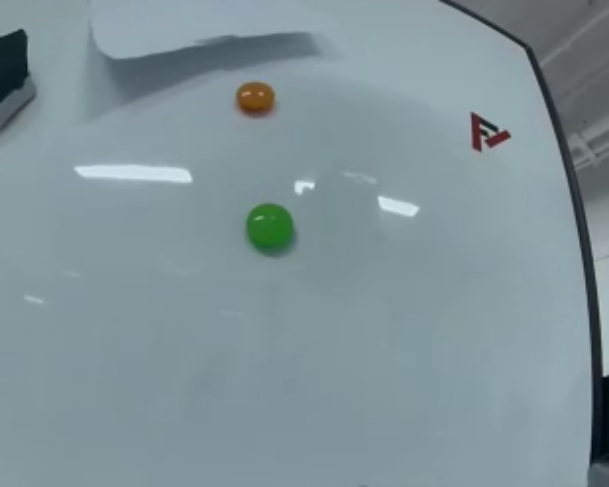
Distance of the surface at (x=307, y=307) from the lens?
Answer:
About 0.189 metres
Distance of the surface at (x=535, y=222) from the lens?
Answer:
About 0.260 metres
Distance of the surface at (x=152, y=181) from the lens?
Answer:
About 0.214 metres
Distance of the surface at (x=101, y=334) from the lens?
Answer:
About 0.168 metres
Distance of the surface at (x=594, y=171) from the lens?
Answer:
About 1.962 metres
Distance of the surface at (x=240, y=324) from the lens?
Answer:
About 0.180 metres
